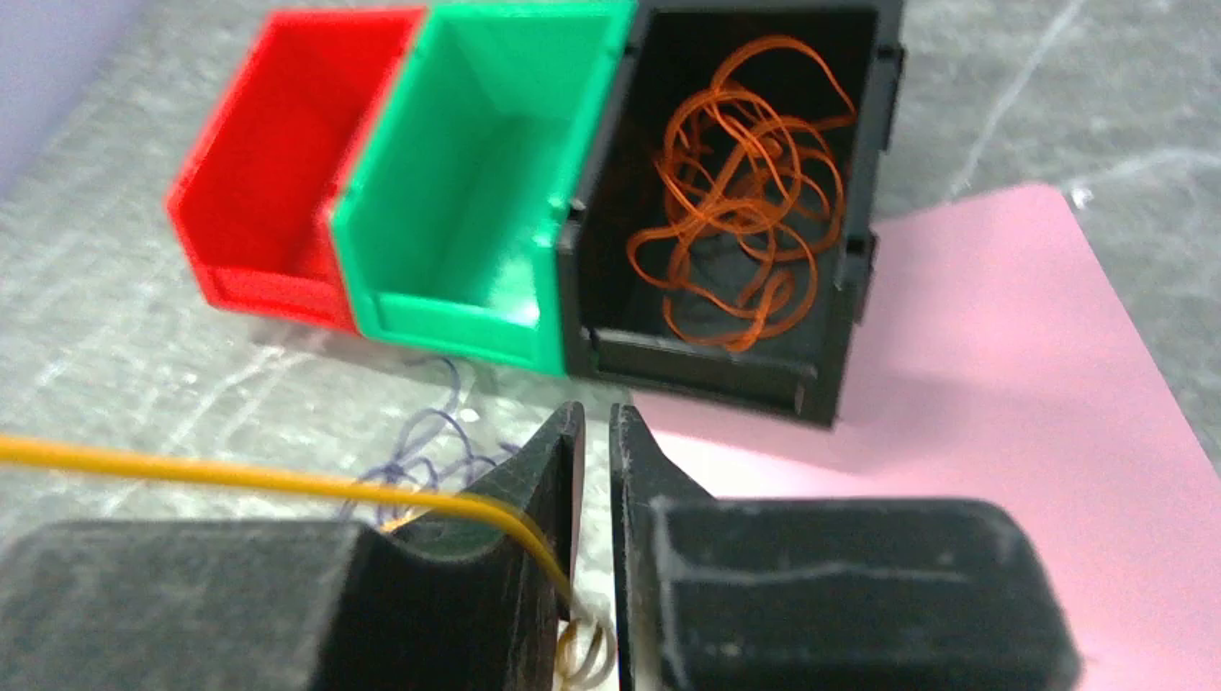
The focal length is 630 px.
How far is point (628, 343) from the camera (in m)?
0.27
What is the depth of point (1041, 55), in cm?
32.0
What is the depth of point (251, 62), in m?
0.37
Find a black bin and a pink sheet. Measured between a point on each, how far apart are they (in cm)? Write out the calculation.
Black bin: at (782, 377), depth: about 25.0 cm
Pink sheet: at (1011, 409), depth: about 26.3 cm
Gap in the image plane: about 10.2 cm
Depth gap = 26.3 - 25.0 = 1.3 cm
Straight-line distance = sqrt(gap in the image plane^2 + depth gap^2) = sqrt(10.2^2 + 1.3^2) = 10.3 cm
